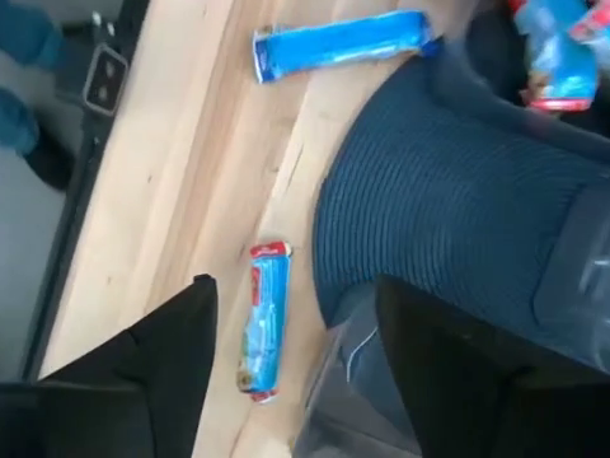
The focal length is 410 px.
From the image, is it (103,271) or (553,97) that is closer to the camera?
(553,97)

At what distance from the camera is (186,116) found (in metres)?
0.323

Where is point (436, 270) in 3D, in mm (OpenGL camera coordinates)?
(103, -32, -338)

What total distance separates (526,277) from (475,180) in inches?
3.43

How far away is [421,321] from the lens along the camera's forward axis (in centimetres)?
8.5

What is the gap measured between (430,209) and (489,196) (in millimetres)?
47

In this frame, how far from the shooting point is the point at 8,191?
43.09 inches

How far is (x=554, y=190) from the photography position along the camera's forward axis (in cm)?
33.6

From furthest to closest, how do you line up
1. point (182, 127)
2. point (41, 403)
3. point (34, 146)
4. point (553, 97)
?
1. point (34, 146)
2. point (182, 127)
3. point (553, 97)
4. point (41, 403)

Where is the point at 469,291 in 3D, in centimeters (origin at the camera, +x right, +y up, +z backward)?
(12.9, -5.0, -34.0)

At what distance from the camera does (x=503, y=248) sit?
1.112ft

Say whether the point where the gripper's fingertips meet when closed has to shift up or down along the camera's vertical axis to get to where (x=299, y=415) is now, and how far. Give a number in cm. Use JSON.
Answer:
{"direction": "down", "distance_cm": 13.7}

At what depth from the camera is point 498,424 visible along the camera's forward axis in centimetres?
6.5

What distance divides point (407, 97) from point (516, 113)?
77 mm

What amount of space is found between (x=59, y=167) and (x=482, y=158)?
112.0cm

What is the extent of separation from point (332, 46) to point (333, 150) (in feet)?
0.249

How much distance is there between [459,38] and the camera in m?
0.285

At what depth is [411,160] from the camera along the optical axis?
331 mm

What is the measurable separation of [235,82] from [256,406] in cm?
26.5

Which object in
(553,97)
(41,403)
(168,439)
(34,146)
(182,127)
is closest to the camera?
(41,403)

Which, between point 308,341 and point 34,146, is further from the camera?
point 34,146

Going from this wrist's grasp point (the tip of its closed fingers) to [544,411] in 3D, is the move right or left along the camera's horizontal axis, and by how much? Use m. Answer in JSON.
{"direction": "right", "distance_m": 0.030}

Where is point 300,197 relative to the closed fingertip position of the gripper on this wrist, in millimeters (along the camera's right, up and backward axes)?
(-5, 43, -222)

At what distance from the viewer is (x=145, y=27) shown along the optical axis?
0.316 metres

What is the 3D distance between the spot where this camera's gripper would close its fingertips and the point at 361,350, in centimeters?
24.6

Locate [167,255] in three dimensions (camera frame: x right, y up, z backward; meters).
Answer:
(-0.113, -0.021, -0.331)
